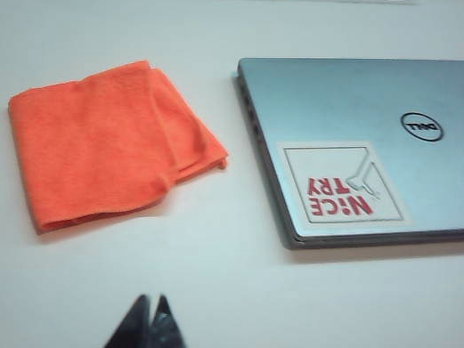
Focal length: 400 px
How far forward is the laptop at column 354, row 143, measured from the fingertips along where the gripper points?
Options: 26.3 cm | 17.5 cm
26.3 cm
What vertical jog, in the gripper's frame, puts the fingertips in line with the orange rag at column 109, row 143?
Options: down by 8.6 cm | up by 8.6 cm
down by 8.6 cm
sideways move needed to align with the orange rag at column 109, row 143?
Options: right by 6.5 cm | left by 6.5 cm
left by 6.5 cm
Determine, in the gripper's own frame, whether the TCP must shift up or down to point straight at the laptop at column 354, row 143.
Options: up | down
down
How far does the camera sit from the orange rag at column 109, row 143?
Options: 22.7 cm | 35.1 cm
35.1 cm
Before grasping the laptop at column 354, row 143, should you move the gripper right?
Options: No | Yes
Yes
